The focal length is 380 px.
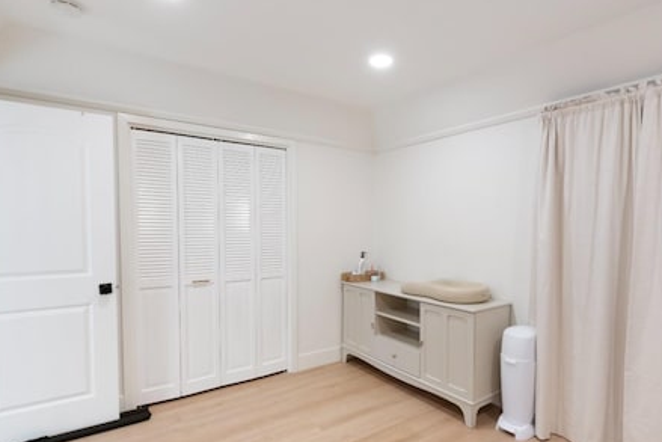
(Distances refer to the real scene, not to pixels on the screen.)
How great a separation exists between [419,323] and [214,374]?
5.87 ft

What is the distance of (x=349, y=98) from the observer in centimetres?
371

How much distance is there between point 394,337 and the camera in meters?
3.22

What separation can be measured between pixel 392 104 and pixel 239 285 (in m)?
2.24

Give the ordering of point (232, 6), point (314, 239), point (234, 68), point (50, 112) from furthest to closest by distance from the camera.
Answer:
1. point (314, 239)
2. point (234, 68)
3. point (50, 112)
4. point (232, 6)

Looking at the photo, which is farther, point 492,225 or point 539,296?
point 492,225

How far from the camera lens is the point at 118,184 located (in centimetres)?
292

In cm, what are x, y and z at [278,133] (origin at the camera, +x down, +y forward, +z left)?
(-78, 356, 45)

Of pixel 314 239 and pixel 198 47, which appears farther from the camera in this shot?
pixel 314 239

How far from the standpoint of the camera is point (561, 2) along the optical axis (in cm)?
193

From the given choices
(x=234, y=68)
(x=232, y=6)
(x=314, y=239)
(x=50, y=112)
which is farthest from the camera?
(x=314, y=239)

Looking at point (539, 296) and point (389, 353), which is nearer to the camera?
point (539, 296)

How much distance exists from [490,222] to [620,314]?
1.11 m

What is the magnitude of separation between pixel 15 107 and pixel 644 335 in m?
3.93

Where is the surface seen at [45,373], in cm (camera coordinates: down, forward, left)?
(99, 260, 181)

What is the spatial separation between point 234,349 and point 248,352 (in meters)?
0.13

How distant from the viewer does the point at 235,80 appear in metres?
3.34

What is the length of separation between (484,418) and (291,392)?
1.56 m

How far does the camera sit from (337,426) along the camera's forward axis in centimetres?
259

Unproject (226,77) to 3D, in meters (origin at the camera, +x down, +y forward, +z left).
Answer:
(-1.17, 3.30, 0.83)

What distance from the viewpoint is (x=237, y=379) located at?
336 centimetres

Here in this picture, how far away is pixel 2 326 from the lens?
2.50 meters

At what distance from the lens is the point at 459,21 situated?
222 centimetres
